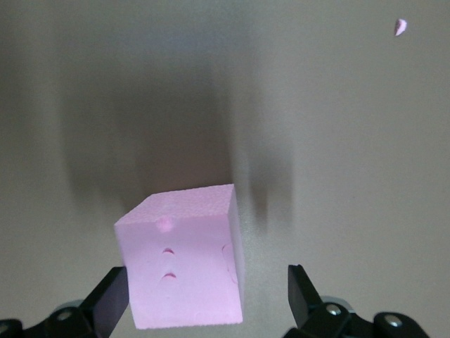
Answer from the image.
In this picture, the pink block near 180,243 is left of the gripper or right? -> left
